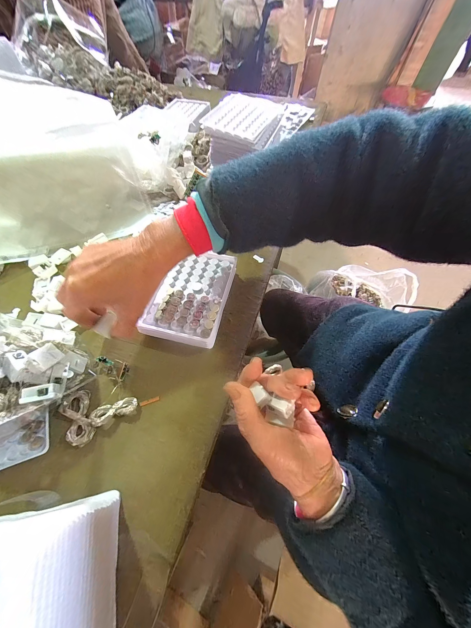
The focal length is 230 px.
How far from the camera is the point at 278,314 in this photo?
595 millimetres

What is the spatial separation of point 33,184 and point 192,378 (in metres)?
0.421

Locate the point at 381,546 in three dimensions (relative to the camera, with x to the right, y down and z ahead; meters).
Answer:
(0.116, 0.187, 0.182)

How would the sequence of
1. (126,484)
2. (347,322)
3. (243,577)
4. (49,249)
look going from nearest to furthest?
(126,484)
(49,249)
(347,322)
(243,577)

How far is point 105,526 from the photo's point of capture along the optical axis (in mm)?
169

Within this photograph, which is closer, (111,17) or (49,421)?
(49,421)

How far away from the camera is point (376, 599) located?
177 millimetres

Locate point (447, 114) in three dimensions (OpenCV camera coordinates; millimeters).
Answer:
(153, -144, 178)

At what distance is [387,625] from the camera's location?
176 mm

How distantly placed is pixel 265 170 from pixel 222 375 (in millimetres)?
205

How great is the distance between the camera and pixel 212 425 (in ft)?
0.765

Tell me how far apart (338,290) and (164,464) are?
0.950 metres

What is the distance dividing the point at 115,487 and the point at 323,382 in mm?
328

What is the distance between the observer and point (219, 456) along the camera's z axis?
1.321ft

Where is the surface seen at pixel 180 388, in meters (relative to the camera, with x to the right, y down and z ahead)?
(-0.062, 0.085, 0.250)

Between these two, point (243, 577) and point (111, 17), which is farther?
point (111, 17)

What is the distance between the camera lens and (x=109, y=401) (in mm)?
238

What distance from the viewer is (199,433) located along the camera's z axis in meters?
0.228

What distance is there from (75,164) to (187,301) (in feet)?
1.114

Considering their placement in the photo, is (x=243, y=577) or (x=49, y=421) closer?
(x=49, y=421)

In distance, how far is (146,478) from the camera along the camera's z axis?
209mm

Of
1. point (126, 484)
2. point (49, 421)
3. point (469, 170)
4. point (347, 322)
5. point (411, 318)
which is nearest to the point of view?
point (469, 170)

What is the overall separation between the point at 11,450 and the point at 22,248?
0.961 ft
